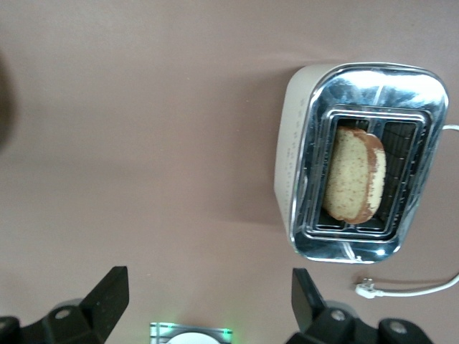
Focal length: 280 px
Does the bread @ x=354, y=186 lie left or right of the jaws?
right
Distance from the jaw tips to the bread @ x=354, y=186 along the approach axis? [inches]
About 5.4 in.
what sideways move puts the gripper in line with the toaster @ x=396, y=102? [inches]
Around 7.3 in to the right.
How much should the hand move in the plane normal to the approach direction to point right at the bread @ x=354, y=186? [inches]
It's 5.7 in to the right and 1.2 in up in the gripper's frame.
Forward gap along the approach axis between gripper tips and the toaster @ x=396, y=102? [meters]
Roughly 0.138 m.
